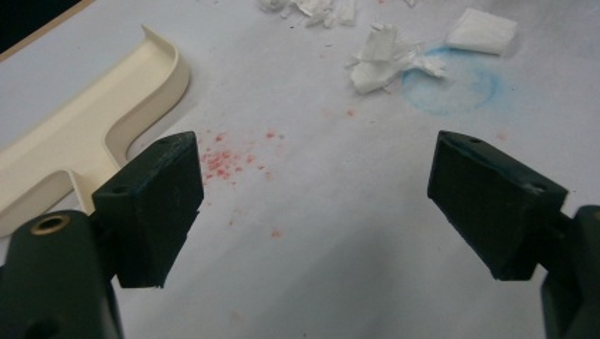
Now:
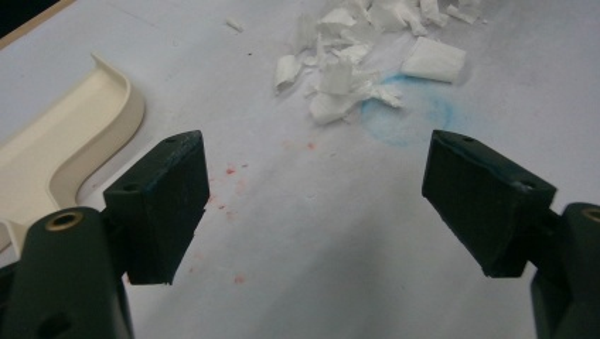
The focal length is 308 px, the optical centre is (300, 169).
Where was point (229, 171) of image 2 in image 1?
[269, 135]
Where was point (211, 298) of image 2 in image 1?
[249, 248]
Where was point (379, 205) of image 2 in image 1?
[417, 170]
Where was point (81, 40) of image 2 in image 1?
[131, 14]
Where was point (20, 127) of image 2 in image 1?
[77, 92]
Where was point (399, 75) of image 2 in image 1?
[444, 47]
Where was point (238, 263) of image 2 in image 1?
[275, 218]
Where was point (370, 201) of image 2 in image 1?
[407, 166]
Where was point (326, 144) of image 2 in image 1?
[365, 112]
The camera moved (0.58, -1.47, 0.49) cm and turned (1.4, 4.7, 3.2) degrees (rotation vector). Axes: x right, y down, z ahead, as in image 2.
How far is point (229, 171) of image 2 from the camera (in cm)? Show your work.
Match in image 1: (269, 135)
Lens distortion: small
Corrected for the turn = (269, 135) rotated by (-1.4, -4.7, -3.2) degrees = (242, 145)
Parallax in y = 145 − 171 = -26 px
Pixels from centre = 145 − 169 = -24 px
Depth = (focal length × move down − pixels from centre × move ahead) ÷ parallax = (308 × (-1.47) − (-24) × 0.49) ÷ (-26) = (-452.76 − (-11.76)) ÷ (-26) = -441 ÷ (-26) = 17.0 cm
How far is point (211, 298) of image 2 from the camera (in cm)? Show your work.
Match in image 1: (249, 248)
Lens distortion: small
Corrected for the turn = (249, 248) rotated by (-1.4, -4.7, -3.2) degrees = (227, 261)
Parallax in y = 261 − 298 = -37 px
Pixels from centre = 261 − 169 = 92 px
Depth = (focal length × move down − pixels from centre × move ahead) ÷ parallax = (308 × (-1.47) − 92 × 0.49) ÷ (-37) = (-452.76 − 45.08) ÷ (-37) = -497.84 ÷ (-37) = 13.5 cm
